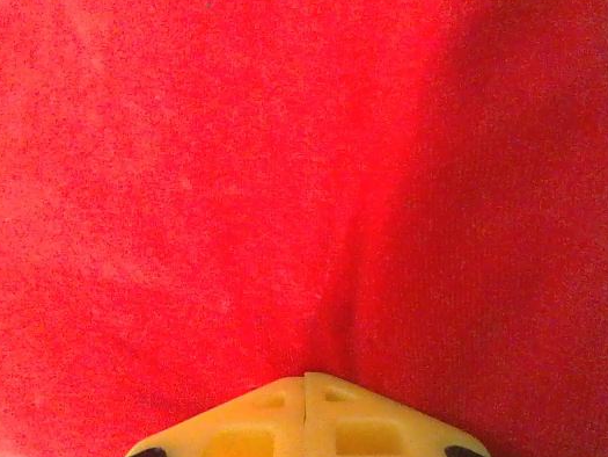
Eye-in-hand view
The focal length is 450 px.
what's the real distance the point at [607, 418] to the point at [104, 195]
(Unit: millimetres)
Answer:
Somewhere around 113 mm.
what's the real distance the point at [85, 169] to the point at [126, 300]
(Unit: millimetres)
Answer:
Somewhere around 36 mm.
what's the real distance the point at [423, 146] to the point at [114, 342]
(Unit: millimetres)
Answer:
Somewhere around 92 mm.
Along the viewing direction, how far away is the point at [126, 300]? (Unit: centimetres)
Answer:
The point at [126, 300] sits about 11.4 cm away.
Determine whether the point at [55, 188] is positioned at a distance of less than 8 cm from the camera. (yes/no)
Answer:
No
